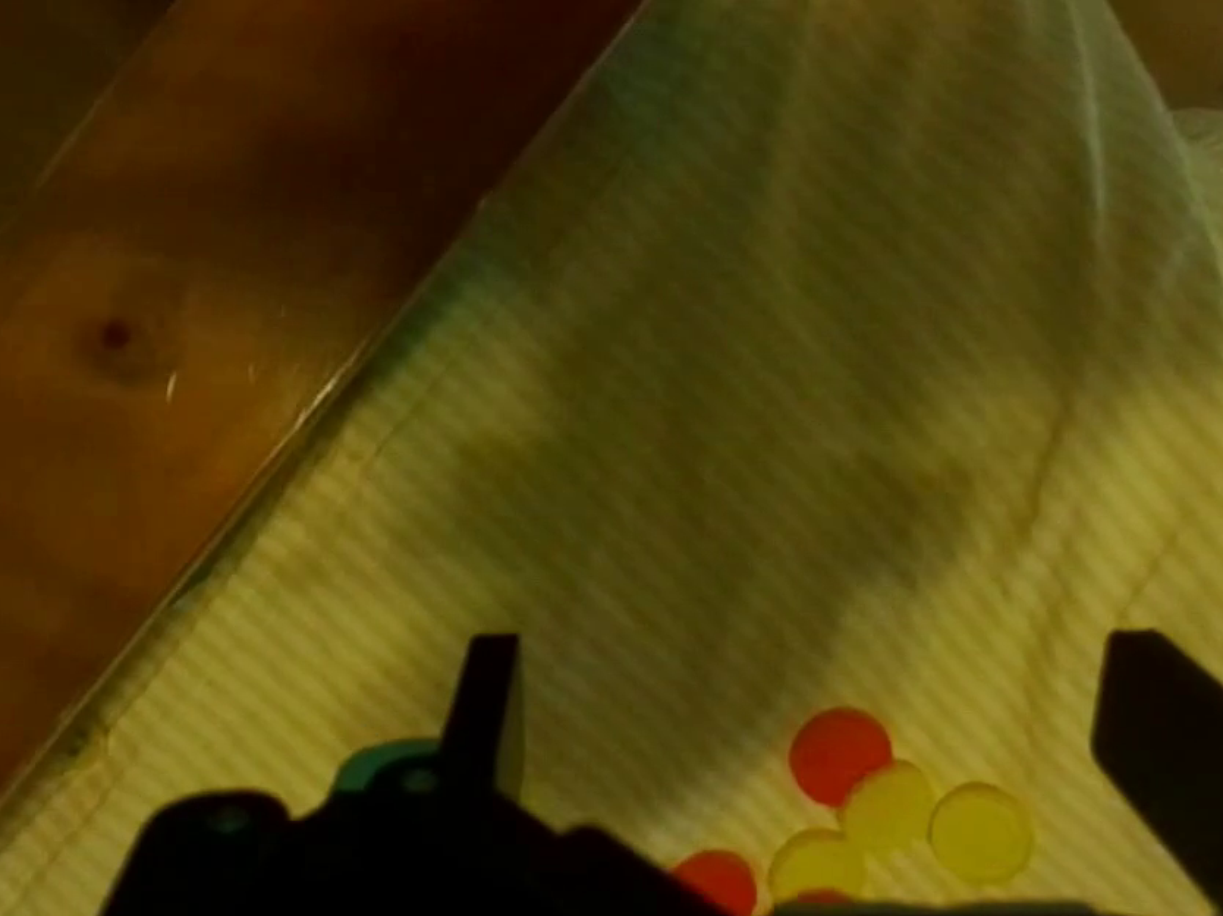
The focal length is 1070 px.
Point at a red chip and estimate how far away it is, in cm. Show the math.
Pixel: (840, 745)
Endpoints: (799, 785), (874, 719)
Apparent span = sqrt((874 - 799)^2 + (785 - 719)^2) = 100 px
Real span ≈ 3.1 cm
Depth = focal length * real span / apparent span = 1070 * 3.1 / 100 = 33.2 cm
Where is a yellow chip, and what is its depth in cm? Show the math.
Pixel: (978, 825)
Endpoints: (938, 809), (1027, 860)
Apparent span = sqrt((1027 - 938)^2 + (860 - 809)^2) = 103 px
Real span ≈ 3.5 cm
Depth = focal length * real span / apparent span = 1070 * 3.5 / 103 = 36.4 cm
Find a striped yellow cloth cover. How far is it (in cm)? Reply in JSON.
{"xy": [926, 364], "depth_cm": 30.5}
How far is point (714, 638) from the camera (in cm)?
31.6
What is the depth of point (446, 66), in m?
0.195
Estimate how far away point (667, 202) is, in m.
0.301
